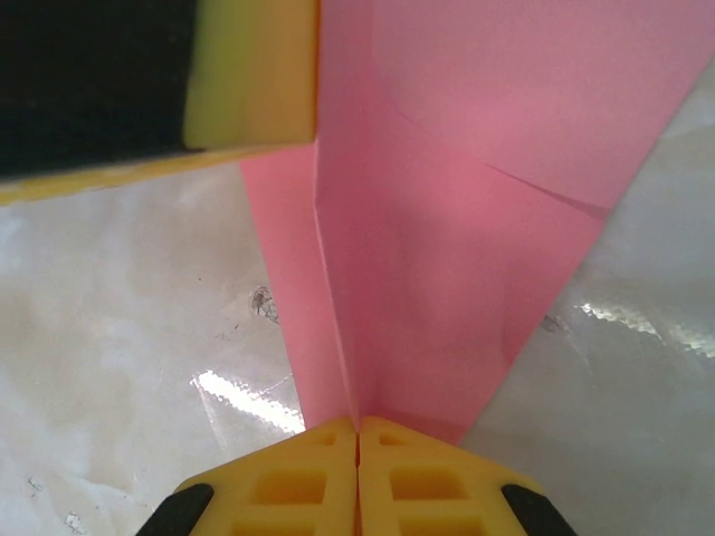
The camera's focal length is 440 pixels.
(1) is pixel <665, 106> behind pixel <272, 418> depth-wise
Yes or no?
Solution: no
(2) How far away does the paper at <447, 223> sit from the point where this was shot?
Solution: 0.086 m
(3) Pixel <251, 298> is less than 0.2 m from camera, true? Yes or no?
Solution: yes
(4) I need to know if pixel <242, 184> is closer than 0.24 m to the camera. Yes or no?
Solution: yes
(5) Estimate the extra distance from the camera to pixel <56, 346> compared with pixel <655, 190>.
Solution: 0.033 m
(6) So how far away from us is pixel <274, 447> in this picture?
Solution: 0.076 m
